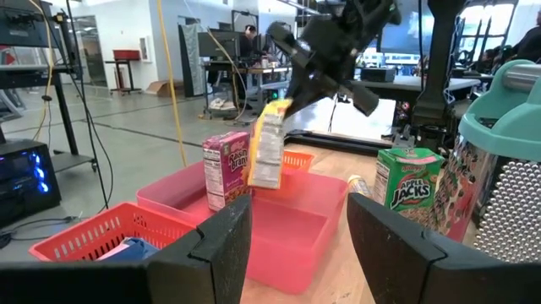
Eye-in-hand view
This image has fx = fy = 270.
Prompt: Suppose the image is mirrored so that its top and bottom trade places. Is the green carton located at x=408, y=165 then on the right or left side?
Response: right

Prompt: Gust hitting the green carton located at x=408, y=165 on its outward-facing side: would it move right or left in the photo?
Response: left

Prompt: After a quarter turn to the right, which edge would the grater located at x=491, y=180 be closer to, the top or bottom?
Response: bottom

